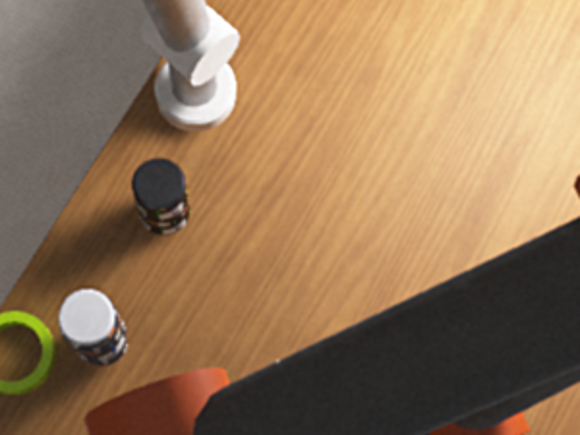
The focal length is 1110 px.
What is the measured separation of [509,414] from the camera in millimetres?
1074

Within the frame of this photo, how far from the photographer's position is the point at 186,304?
141.4 centimetres

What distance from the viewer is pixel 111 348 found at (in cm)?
130.9

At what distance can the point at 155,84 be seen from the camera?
1467 millimetres

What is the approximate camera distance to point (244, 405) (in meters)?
0.694

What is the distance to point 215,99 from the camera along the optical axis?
1460mm

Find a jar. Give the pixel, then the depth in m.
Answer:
(93, 327), 1.248 m

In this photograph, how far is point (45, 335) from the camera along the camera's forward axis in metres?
1.371

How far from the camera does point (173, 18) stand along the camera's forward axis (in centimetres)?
118.0

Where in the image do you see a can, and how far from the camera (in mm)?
[161,196], 1327 mm
